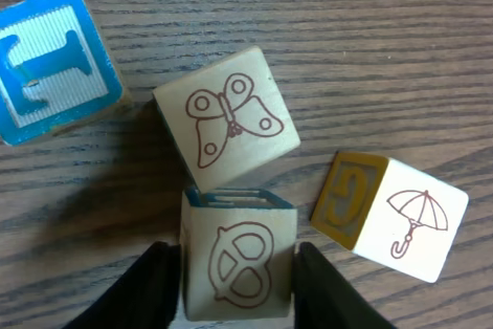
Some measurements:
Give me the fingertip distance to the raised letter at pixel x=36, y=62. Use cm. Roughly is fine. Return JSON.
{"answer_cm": 7}
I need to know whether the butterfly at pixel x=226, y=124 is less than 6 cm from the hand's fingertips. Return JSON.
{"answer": true}
